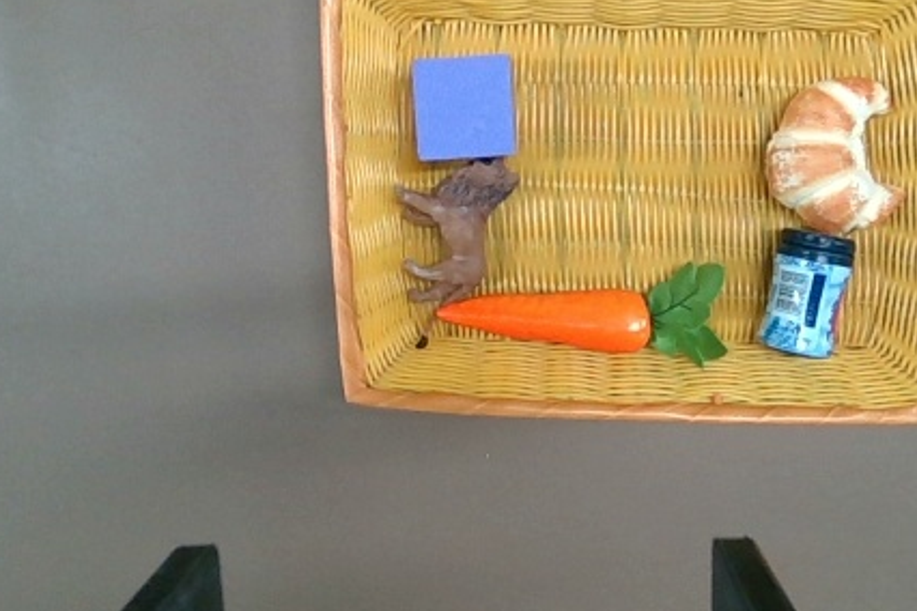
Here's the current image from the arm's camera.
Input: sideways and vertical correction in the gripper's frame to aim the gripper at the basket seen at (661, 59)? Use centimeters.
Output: right 10.6cm and up 14.1cm
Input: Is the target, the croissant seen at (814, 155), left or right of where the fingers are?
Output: right
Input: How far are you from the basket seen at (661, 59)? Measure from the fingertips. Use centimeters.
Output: 44.8cm
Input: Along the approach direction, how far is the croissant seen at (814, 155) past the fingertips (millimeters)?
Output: 362mm
